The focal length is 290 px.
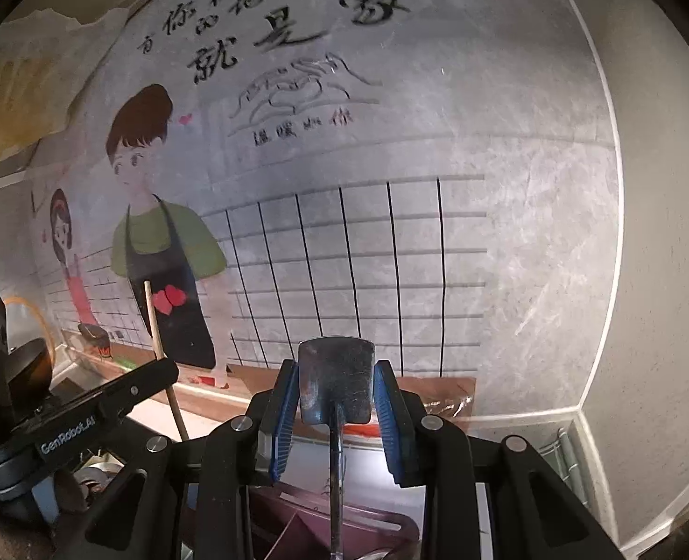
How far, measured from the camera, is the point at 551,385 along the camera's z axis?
0.788 feet

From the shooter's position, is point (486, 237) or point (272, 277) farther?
point (272, 277)

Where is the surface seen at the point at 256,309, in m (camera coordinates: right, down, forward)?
(-0.097, 0.032, 0.305)

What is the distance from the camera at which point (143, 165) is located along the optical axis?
0.283m

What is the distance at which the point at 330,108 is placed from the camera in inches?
8.38

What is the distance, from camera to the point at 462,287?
23.7 centimetres

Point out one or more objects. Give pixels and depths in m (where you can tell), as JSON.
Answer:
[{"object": "dark pan", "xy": [30, 356]}, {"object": "small metal spatula", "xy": [337, 374]}, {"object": "wall poster", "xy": [290, 211], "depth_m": 0.255}, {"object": "chopstick", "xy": [156, 334]}]

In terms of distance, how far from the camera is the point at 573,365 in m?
0.225

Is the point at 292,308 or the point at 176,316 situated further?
the point at 176,316

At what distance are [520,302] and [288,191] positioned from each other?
0.764 ft

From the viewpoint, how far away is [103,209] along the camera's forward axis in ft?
1.092

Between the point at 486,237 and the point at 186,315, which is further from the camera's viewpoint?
the point at 186,315

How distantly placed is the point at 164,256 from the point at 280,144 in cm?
21.7

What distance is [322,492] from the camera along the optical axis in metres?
0.269

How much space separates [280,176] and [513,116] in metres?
0.209

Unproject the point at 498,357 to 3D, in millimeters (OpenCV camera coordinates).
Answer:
(153, 75, 249)

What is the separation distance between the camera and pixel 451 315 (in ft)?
0.816

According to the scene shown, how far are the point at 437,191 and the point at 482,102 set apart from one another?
8.8cm
